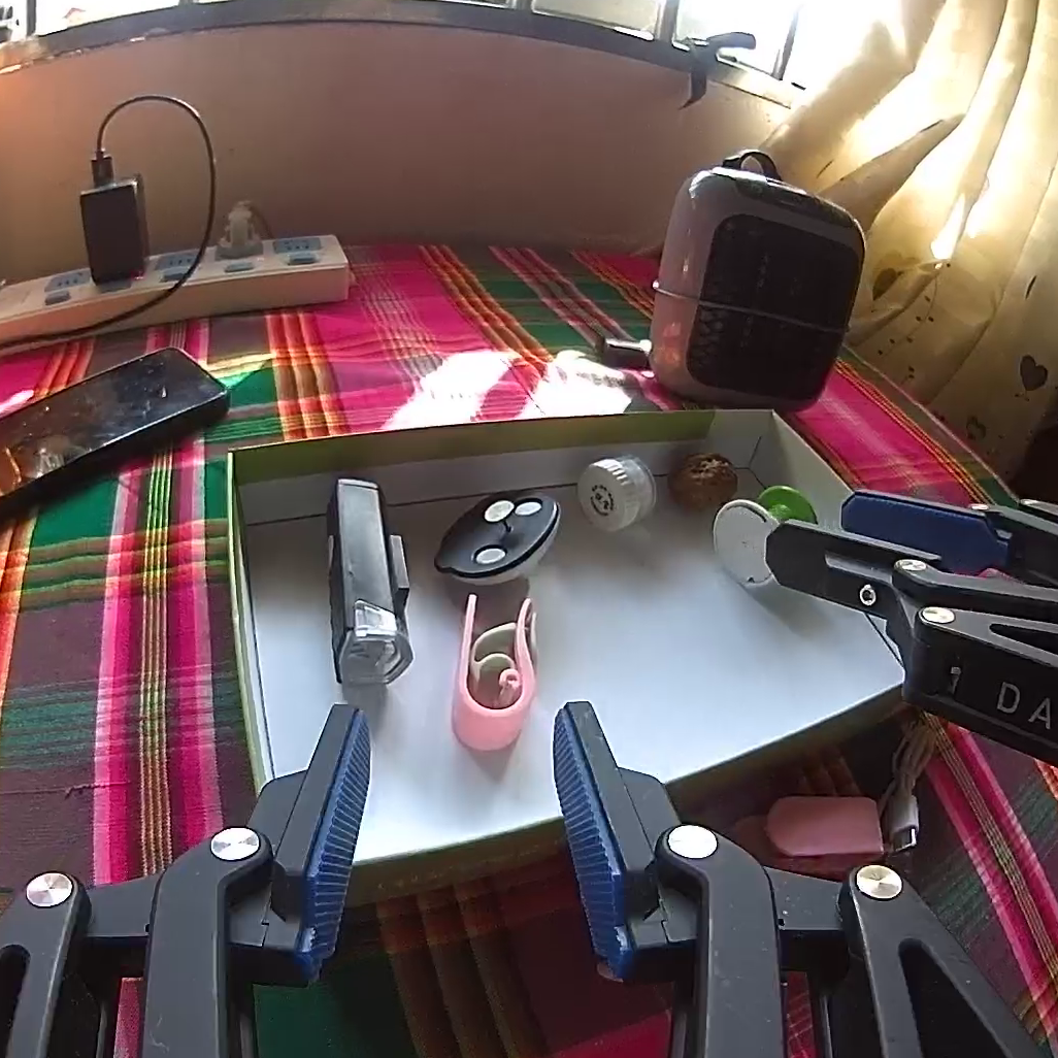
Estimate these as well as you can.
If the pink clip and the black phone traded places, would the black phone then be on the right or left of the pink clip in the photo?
right
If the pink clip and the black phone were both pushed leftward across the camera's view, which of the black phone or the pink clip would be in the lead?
the black phone
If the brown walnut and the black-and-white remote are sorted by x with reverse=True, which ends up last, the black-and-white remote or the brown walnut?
the black-and-white remote
